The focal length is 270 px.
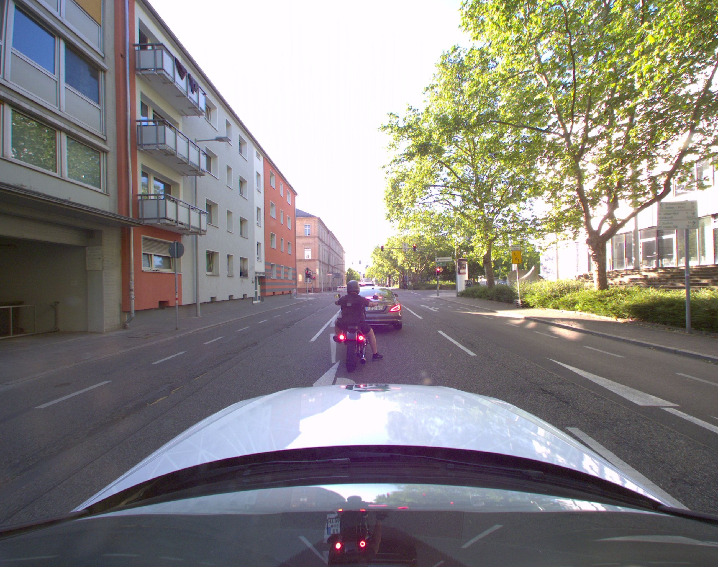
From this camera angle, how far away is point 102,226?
8.87 metres

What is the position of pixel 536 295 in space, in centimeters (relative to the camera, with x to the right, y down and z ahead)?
(894, 69, 1393)

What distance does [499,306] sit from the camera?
16011 millimetres

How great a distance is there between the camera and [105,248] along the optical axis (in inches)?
352

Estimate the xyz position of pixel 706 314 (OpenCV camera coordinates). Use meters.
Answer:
(9.04, 0.84, 7.08)

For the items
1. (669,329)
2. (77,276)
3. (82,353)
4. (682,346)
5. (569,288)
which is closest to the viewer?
(682,346)

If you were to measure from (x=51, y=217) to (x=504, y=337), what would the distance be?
13.0 m

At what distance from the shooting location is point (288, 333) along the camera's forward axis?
871cm

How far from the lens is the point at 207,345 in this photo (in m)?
7.21

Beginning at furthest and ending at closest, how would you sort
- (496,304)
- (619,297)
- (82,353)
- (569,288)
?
1. (496,304)
2. (569,288)
3. (619,297)
4. (82,353)

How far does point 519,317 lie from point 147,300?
50.0ft

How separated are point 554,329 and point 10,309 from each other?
57.8 feet

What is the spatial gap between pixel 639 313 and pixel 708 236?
674 inches

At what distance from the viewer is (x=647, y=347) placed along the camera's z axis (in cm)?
645

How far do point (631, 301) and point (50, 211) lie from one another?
17.8 m

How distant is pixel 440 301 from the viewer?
23289 mm

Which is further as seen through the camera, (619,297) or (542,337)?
(619,297)

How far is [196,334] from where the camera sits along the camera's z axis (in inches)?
359

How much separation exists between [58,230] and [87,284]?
1.92m

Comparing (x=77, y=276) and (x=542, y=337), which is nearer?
(x=542, y=337)

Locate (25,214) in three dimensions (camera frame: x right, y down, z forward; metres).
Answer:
(-8.64, -1.71, 6.85)

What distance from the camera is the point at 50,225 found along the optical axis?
7874mm

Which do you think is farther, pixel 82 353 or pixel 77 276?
pixel 77 276
